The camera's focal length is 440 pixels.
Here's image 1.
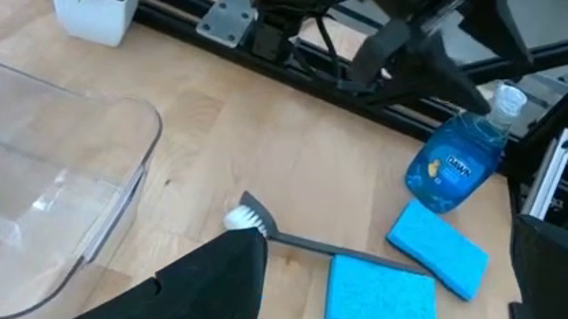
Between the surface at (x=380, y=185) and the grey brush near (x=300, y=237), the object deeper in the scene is the surface at (x=380, y=185).
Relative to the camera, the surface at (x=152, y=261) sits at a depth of 37 centimeters.
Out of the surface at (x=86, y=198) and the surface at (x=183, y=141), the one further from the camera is the surface at (x=183, y=141).
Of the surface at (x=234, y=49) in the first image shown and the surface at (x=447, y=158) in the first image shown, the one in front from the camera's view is the surface at (x=447, y=158) in the first image shown.
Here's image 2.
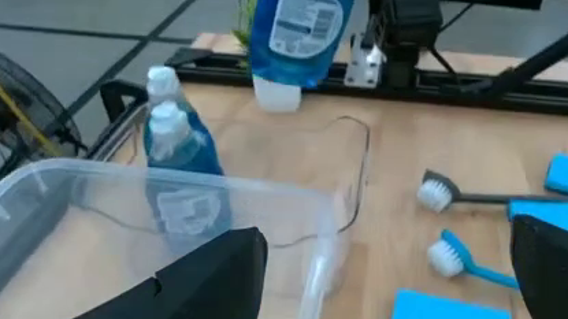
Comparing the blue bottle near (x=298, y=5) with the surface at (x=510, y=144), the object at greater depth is the surface at (x=510, y=144).
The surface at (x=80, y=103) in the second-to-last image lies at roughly 45 centimeters from the camera.
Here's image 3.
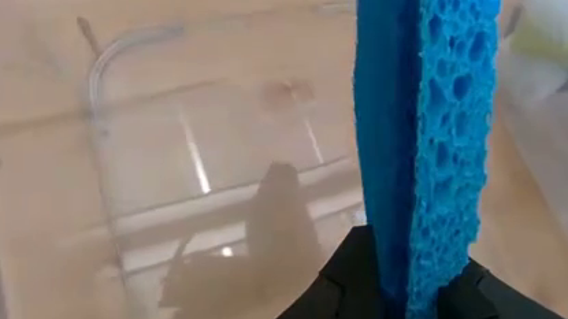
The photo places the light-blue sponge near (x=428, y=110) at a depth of 7 centimeters.
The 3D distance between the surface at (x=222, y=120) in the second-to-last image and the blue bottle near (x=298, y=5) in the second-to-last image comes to 35 centimeters.
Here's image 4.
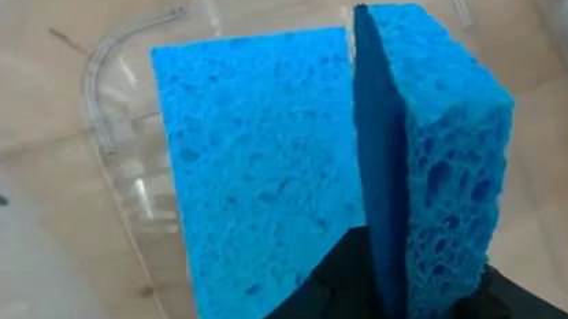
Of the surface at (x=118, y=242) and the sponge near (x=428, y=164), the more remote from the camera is the surface at (x=118, y=242).
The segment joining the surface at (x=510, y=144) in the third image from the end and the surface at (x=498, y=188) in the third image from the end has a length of 10 centimeters.
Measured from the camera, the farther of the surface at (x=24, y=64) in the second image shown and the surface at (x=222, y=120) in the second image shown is the surface at (x=24, y=64) in the second image shown.
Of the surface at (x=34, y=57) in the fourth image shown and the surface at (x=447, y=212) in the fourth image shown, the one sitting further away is the surface at (x=34, y=57) in the fourth image shown.
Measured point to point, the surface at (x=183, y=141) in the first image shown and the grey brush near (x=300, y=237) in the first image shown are 15 centimeters apart.
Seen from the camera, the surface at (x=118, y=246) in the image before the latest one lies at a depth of 17 centimeters.
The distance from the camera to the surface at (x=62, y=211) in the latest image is 16 centimeters.
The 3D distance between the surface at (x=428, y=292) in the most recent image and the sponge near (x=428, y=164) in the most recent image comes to 2 centimeters.
